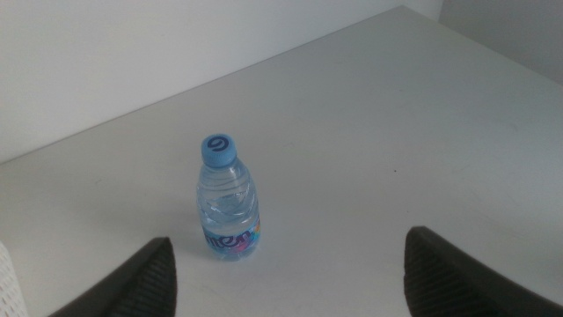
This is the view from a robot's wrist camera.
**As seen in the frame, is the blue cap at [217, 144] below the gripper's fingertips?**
No.

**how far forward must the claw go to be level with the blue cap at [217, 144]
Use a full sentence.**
The blue cap at [217, 144] lies ahead of the gripper tips, along the gripper axis, by 25.4cm.

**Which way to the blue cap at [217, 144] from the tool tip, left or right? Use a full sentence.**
Horizontally, the blue cap at [217, 144] is offset from the gripper to the left.

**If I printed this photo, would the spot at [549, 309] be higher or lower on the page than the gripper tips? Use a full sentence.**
In the photo, the spot at [549, 309] appears lower than the gripper tips.

